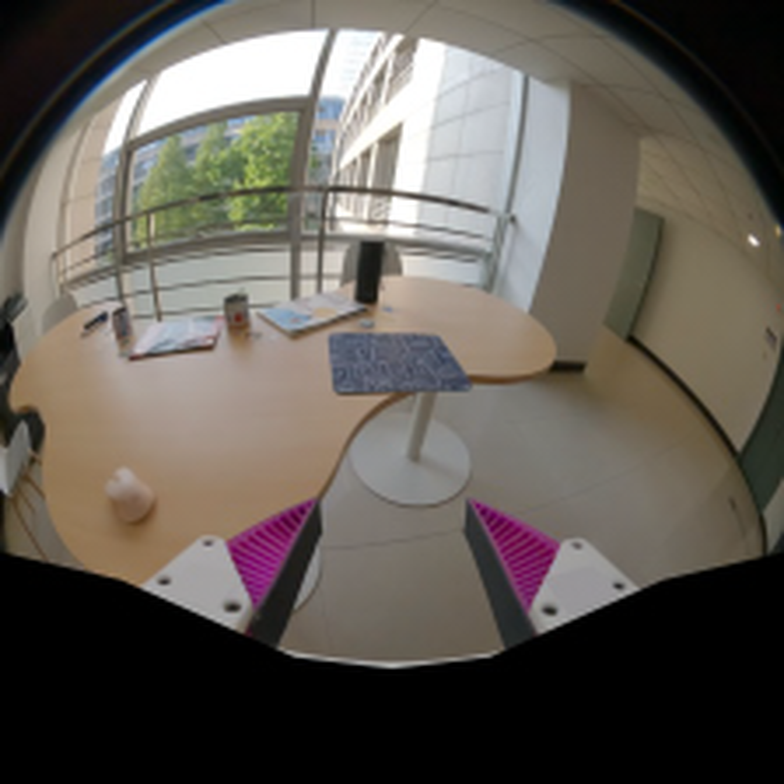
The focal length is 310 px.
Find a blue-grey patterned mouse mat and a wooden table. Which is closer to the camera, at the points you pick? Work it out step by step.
Blue-grey patterned mouse mat: at (397, 362), depth ≈ 70.8 cm
Wooden table: at (211, 421), depth ≈ 47.8 cm
Depths: 47.8 < 70.8
Closer: wooden table
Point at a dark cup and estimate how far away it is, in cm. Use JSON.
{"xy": [239, 313], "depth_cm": 71.7}
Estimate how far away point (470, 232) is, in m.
2.065
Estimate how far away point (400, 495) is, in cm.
127.3
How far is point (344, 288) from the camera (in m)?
1.086
